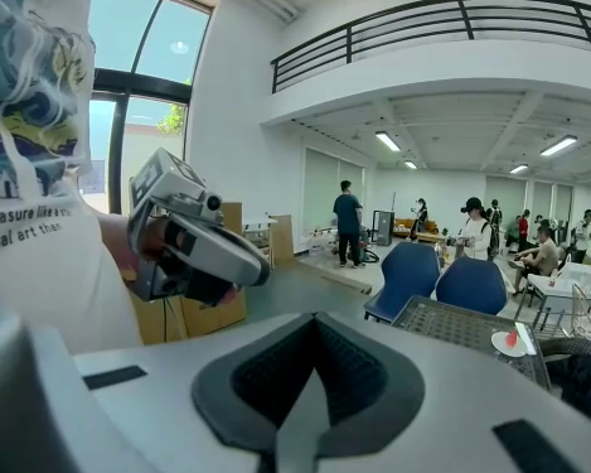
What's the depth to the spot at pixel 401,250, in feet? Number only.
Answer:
4.4
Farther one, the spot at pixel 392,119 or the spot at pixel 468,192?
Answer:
spot at pixel 468,192
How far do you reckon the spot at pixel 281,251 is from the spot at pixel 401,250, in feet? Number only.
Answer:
9.0
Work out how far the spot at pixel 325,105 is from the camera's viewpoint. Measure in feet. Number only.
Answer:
7.3
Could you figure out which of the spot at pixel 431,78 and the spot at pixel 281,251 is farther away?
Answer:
spot at pixel 281,251
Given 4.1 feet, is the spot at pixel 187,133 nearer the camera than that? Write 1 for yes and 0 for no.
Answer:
0
